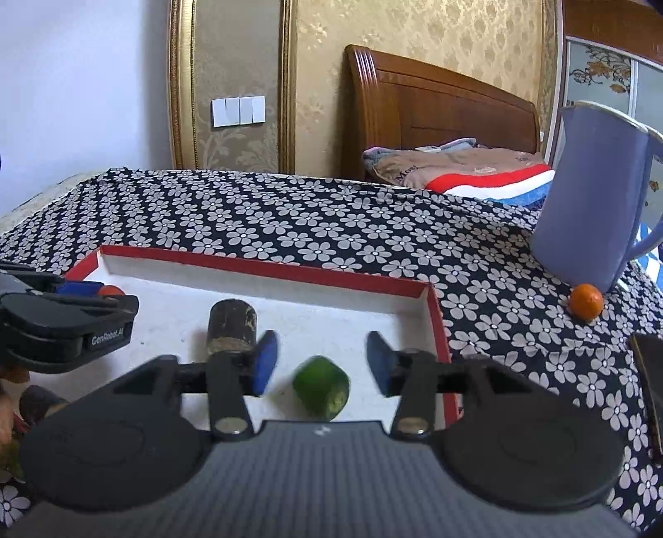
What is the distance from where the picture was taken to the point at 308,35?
883 millimetres

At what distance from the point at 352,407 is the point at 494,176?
1199 mm

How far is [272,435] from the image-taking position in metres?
0.054

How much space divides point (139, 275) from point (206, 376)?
23.3cm

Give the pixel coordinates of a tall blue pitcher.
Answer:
(592,194)

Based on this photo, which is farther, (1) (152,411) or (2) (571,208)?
(2) (571,208)

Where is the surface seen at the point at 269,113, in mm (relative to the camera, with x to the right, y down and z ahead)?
(-171, -493, 932)

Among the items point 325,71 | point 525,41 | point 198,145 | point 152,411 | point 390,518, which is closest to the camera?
point 390,518

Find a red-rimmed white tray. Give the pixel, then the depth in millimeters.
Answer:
(265,265), 242 millimeters

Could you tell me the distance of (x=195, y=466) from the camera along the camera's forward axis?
0.043m

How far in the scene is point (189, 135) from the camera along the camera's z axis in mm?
821

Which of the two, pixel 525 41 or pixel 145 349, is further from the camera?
pixel 525 41

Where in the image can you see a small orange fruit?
[586,301]

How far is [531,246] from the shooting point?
14.47 inches

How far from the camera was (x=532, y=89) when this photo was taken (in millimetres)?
1735

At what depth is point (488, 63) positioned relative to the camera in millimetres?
1383

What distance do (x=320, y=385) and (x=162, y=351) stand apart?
0.125 m

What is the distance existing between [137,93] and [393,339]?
3.321 feet

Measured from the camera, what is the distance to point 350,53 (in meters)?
0.961

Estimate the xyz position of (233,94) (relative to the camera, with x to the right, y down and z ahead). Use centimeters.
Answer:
(-27.5, -52.6, 83.8)
